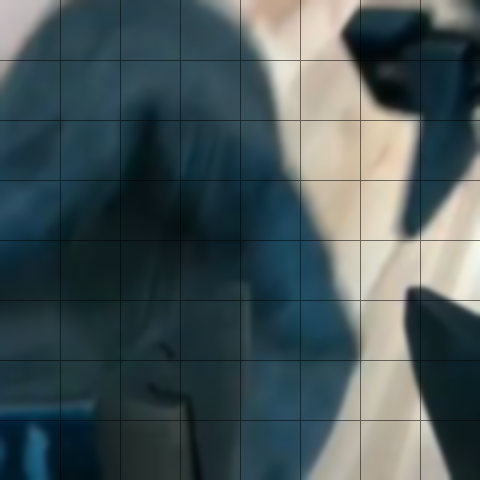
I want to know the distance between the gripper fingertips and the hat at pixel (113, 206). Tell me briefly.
Close to 18.0 cm.
